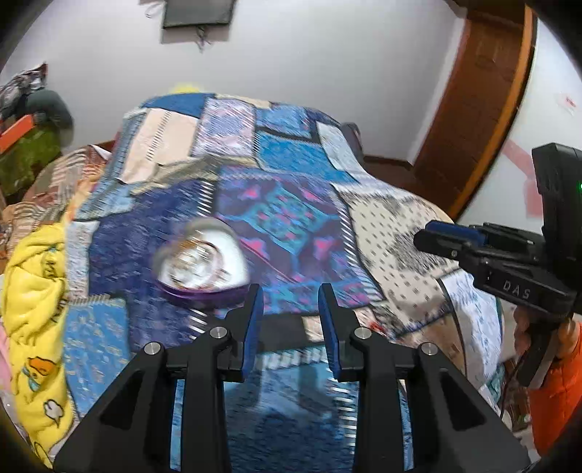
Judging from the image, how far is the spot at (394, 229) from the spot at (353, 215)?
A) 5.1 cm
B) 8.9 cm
B
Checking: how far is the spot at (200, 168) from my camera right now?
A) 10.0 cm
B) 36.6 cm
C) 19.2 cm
B
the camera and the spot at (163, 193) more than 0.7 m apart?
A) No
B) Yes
A
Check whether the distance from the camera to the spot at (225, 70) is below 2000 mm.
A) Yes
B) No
A
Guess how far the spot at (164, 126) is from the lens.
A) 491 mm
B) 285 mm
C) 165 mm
A
